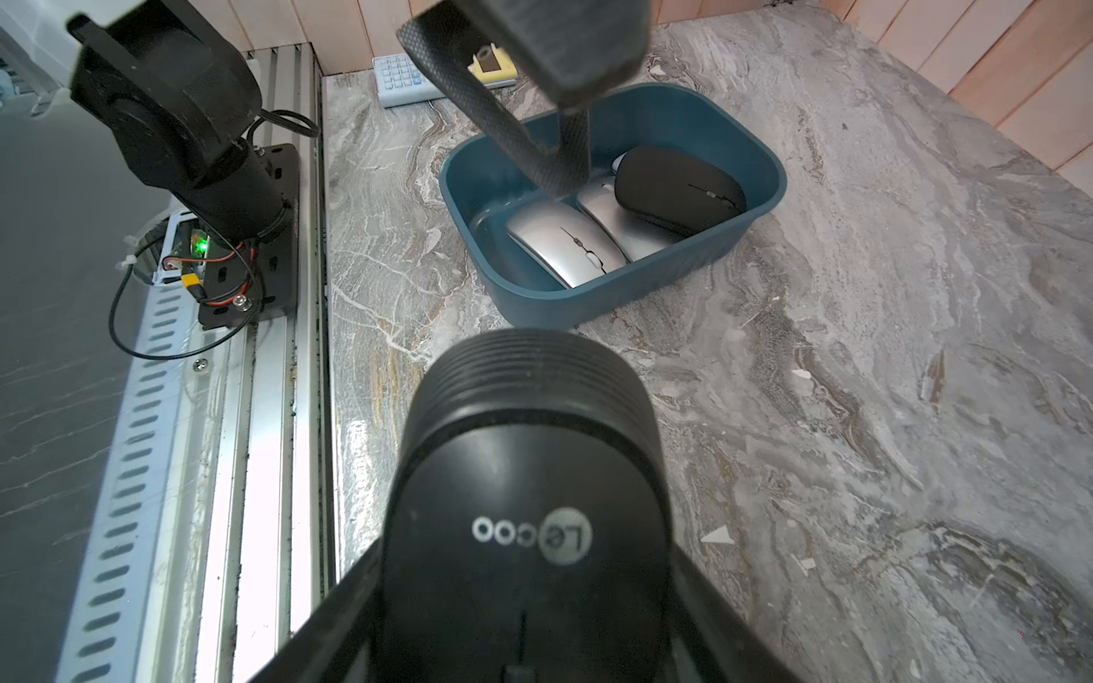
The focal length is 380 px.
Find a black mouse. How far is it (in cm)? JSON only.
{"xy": [681, 193], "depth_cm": 29.3}
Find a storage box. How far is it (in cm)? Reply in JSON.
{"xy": [658, 115], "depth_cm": 36.0}
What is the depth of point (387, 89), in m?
0.432
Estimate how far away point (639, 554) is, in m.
0.070
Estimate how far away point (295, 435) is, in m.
0.261
